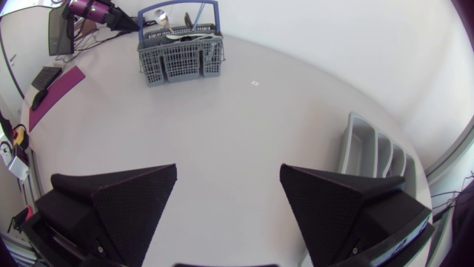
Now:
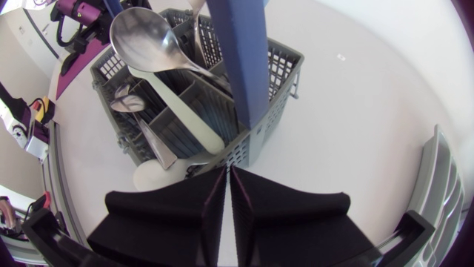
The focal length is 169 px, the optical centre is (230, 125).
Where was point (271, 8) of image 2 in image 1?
hidden
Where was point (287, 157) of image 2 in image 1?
[209, 156]
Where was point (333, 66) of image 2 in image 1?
[246, 91]
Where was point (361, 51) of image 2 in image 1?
[275, 75]
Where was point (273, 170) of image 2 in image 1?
[199, 166]
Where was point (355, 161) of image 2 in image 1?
[265, 153]
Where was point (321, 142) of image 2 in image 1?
[233, 144]
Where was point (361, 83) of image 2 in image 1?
[271, 99]
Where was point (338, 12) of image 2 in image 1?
[261, 46]
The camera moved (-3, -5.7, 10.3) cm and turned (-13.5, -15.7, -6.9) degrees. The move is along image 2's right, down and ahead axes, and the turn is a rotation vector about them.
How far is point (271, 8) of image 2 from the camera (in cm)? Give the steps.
Match in image 1: hidden, so can't triangulate
Depth by eye ≈ 38.5 cm
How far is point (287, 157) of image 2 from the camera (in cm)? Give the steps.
Match in image 1: (209, 156)
Lens distortion: small
With the camera's turn undone = (209, 156) rotated by (13.5, 15.7, 6.9) degrees = (255, 116)
Shift in y = 116 − 157 = -41 px
Pixels from centre = 116 − 125 = -9 px
Depth = (focal length × move down − pixels from centre × move ahead) / shift = (169 × (-5.7) − (-9) × 10.3) / (-41) = (-963.3 − (-92.7)) / (-41) = -870.6 / (-41) = 21.2 cm
